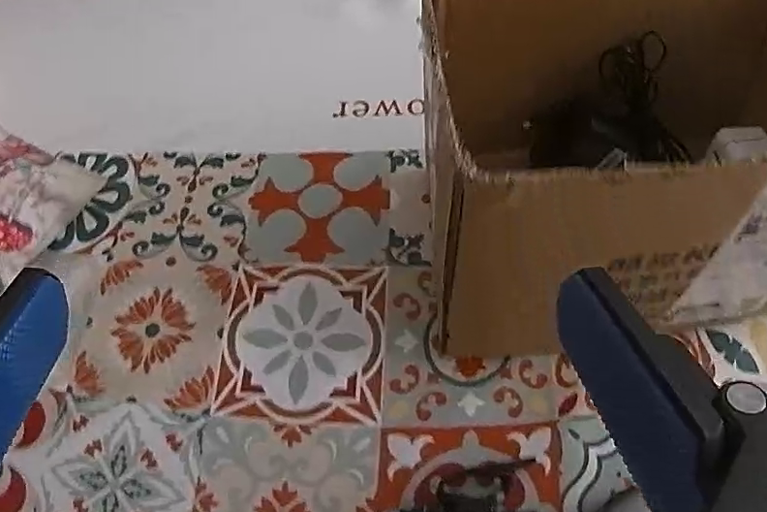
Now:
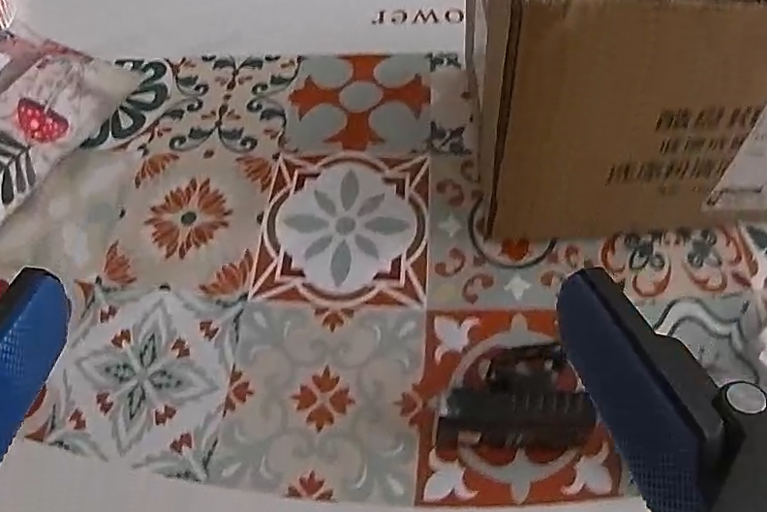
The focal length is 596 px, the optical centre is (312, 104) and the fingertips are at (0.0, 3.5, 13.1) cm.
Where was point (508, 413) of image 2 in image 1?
out of view
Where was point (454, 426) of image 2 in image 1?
out of view
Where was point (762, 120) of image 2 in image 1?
[721, 253]
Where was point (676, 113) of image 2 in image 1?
[628, 259]
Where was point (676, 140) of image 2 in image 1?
[628, 278]
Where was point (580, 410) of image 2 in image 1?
out of view
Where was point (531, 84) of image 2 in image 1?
[477, 244]
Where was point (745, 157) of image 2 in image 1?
[702, 282]
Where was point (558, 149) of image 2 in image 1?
[506, 293]
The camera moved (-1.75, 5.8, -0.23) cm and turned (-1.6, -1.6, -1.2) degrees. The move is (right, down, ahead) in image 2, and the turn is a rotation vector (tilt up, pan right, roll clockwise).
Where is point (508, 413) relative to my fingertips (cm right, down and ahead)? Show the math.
Same point in image 1: out of view, so can't triangulate
Depth ~ 21.5 cm
Right of the camera ~ 8.2 cm
Down from the camera ~ 12.8 cm
From the fingertips = (right, down, depth) - fingertips = (8.2, 12.8, 21.5) - (0.0, 3.5, 13.1) = (8.2, 9.3, 8.4) cm
Would closing now pinch that exact spot? no
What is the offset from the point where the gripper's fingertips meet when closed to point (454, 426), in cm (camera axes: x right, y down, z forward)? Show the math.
Same point in image 1: out of view, so can't triangulate
Depth ~ 21.6 cm
Right of the camera ~ 5.9 cm
Down from the camera ~ 13.3 cm
From the fingertips = (right, down, depth) - fingertips = (5.9, 13.3, 21.6) - (0.0, 3.5, 13.1) = (5.9, 9.8, 8.5) cm
Would closing now pinch that exact spot? no
